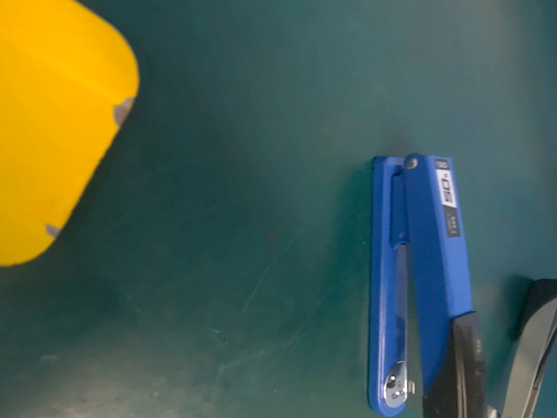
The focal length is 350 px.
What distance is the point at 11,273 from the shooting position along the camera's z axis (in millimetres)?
113

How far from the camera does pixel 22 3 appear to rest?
101 mm

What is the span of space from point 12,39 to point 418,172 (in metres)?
0.17

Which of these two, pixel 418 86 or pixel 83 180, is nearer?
pixel 83 180

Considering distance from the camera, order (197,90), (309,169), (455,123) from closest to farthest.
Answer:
1. (197,90)
2. (309,169)
3. (455,123)

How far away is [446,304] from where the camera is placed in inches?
6.73

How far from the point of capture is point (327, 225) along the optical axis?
7.39 inches

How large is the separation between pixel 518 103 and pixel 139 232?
0.33 meters

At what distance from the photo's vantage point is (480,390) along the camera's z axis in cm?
16.9

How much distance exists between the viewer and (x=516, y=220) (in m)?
0.31

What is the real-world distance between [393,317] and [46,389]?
0.17 m

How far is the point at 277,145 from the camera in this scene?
0.17m

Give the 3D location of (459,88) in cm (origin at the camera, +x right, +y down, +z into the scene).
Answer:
(12.9, -7.8, 25.7)

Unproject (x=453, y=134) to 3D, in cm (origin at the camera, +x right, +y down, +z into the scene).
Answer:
(12.6, -4.8, 25.3)

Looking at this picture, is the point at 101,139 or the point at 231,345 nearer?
the point at 101,139

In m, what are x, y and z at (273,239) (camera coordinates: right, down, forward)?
(-0.003, 0.015, 0.168)

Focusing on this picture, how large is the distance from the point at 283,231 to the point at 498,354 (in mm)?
267

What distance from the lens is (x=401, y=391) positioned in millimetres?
208

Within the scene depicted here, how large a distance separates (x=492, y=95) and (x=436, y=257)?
6.87 inches

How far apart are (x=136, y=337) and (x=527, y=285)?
363 millimetres

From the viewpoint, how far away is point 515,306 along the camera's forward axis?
1.044 ft

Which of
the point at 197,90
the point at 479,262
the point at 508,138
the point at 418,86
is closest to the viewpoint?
the point at 197,90

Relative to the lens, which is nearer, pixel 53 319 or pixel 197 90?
pixel 53 319
